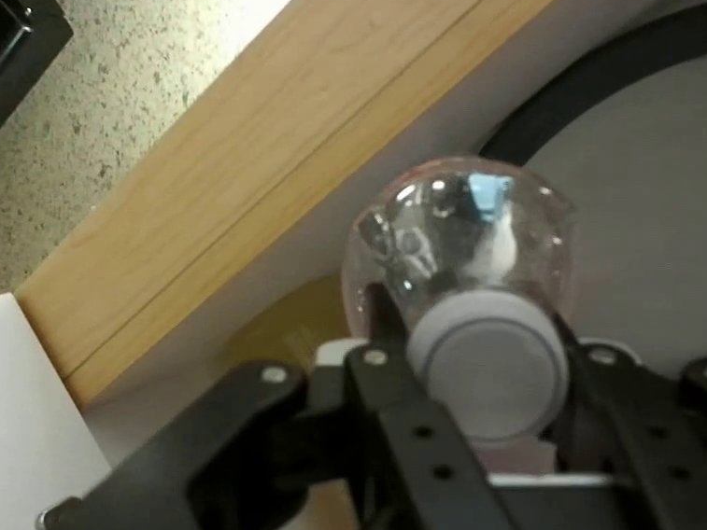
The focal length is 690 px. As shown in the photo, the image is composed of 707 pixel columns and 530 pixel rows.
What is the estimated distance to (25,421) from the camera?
0.979 ft

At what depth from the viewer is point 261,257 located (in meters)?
0.281

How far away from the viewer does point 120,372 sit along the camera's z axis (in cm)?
30.8

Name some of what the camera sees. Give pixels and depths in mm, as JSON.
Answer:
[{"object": "pale cap", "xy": [490, 365], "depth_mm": 136}]

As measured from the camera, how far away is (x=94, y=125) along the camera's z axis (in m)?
0.677

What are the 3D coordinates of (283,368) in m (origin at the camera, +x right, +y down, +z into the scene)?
(-0.012, 0.018, 0.120)

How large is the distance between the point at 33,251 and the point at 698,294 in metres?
0.656

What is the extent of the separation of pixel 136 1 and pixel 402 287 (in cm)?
56.7

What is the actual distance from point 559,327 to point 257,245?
154 millimetres

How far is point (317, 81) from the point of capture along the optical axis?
0.251 meters

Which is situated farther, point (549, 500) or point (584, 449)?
point (584, 449)

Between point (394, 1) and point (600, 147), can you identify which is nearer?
point (394, 1)

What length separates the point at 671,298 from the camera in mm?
384

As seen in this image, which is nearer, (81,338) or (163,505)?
(163,505)

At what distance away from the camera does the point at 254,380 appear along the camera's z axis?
4.60 inches

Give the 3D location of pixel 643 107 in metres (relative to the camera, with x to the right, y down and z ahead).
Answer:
(0.135, -0.074, 0.324)

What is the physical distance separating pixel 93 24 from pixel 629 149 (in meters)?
0.520

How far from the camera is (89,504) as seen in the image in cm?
8.9
